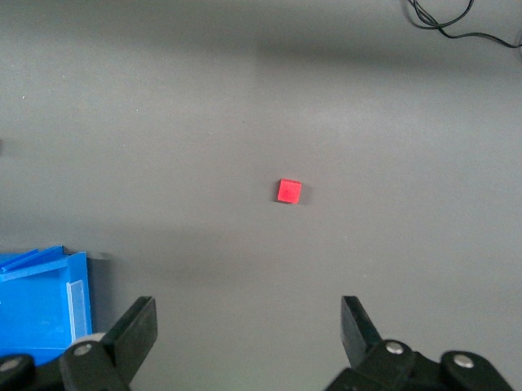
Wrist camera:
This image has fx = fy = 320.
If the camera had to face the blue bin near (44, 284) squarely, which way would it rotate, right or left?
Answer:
left
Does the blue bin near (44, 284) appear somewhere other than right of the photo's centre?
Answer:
yes
